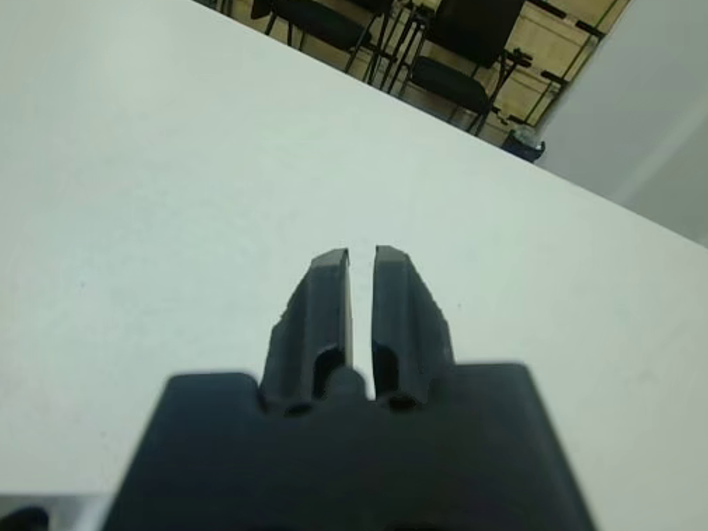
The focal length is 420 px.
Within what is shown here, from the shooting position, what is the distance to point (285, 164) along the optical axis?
361 millimetres

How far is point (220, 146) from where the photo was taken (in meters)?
0.343

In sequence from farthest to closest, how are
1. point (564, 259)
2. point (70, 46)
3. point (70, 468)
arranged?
point (564, 259) → point (70, 46) → point (70, 468)

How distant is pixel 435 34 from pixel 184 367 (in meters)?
2.543

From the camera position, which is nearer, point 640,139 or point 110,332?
point 110,332

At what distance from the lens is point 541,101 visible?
263.1 centimetres

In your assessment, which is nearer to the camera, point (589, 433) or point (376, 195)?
point (589, 433)

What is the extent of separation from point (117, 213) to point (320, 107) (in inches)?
11.49

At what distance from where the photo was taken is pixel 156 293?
0.220 m

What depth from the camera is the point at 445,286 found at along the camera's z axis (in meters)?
0.323

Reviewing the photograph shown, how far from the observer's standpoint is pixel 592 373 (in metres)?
0.316

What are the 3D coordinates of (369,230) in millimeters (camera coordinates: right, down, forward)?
(13, -28, 339)

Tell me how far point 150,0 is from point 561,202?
1.902ft

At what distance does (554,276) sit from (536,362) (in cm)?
13.6

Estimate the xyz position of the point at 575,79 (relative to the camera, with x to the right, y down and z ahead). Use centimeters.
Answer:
(129.0, -108.6, 242.5)

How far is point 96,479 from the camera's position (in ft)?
0.501

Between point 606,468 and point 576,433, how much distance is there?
0.081ft

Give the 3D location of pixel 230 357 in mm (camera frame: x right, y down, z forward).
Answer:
(-62, 47, 210)

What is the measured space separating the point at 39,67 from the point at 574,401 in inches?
18.49

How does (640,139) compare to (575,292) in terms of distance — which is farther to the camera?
(640,139)

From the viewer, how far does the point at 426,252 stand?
1.140ft

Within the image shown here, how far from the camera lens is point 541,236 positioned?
1.515ft

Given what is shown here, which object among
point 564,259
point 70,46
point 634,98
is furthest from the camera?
point 634,98
